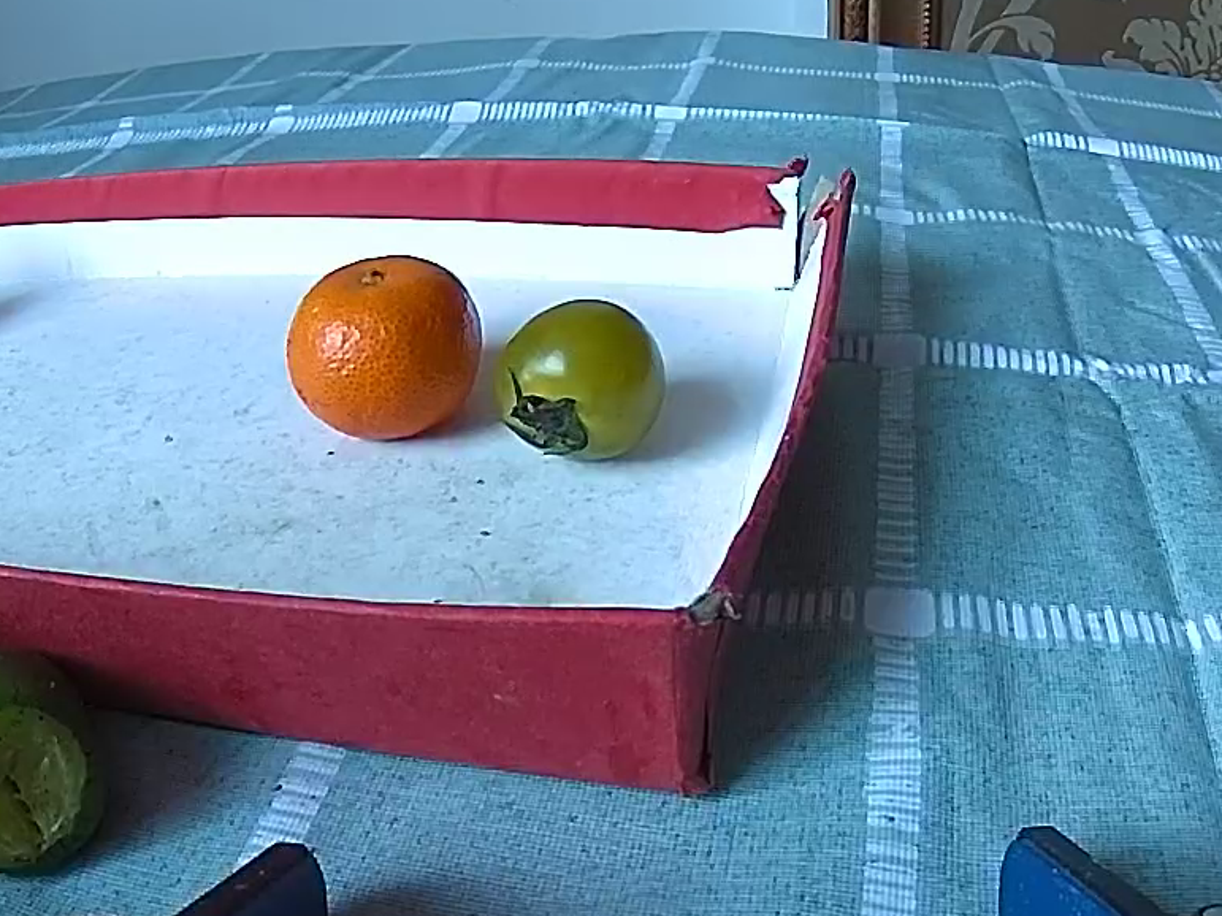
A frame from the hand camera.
[INFO] object width the green tomato seen at (584, 381): 3.4 cm
[INFO] real distance the tangerine seen at (381, 332) to the green tomato seen at (584, 381): 4.5 cm
[INFO] range to the tangerine seen at (381, 332): 23.7 cm
